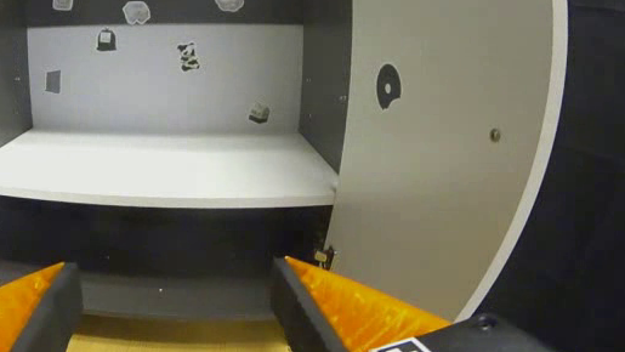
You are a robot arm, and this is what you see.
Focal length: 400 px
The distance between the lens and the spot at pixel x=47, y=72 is 52.4 centimetres.
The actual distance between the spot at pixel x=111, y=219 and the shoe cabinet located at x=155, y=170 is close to 25.7 centimetres.
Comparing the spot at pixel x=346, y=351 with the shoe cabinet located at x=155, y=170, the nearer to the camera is the spot at pixel x=346, y=351.
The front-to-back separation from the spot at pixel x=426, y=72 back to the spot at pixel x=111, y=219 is 35.2 centimetres.
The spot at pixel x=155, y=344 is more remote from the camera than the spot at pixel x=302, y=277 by 37.1 centimetres.
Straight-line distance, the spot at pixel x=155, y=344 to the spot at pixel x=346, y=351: 53.4 centimetres.
